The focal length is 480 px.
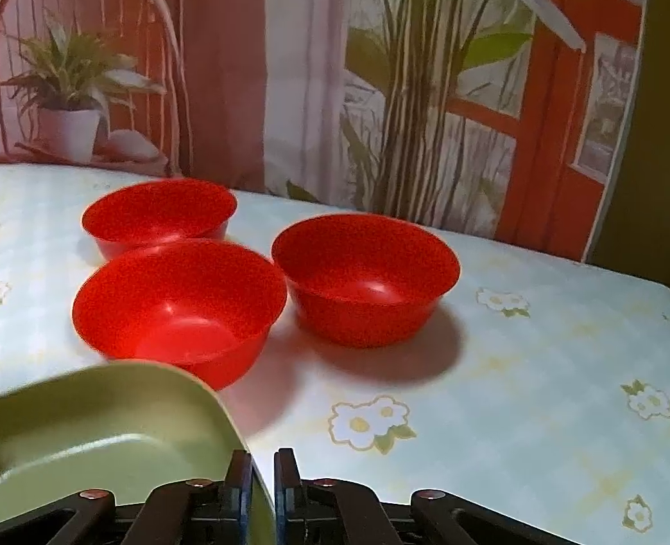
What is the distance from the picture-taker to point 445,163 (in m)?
0.50

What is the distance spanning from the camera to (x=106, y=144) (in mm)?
631

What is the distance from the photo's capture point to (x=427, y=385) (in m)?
0.28

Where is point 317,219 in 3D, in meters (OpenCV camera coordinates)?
(-0.012, -0.037, 0.338)

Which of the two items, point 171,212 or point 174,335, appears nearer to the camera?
point 174,335

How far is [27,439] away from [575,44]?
1.718 ft

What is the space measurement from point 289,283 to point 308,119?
322 mm

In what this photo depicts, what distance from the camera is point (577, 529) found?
0.19m

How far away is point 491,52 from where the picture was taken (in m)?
0.42

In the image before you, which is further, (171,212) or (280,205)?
(280,205)

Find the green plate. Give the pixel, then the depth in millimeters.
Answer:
(78, 451), 165 millimeters

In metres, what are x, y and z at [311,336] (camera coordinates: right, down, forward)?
(-0.015, 0.040, 0.303)

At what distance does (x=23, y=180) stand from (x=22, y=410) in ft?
1.64

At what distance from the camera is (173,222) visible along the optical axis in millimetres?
382

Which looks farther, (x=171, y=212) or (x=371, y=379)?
(x=171, y=212)

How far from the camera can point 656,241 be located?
461 millimetres

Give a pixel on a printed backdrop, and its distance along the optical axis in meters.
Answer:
[284,58], 0.504 meters

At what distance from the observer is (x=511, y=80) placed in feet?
1.42

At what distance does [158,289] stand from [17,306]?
12.9cm
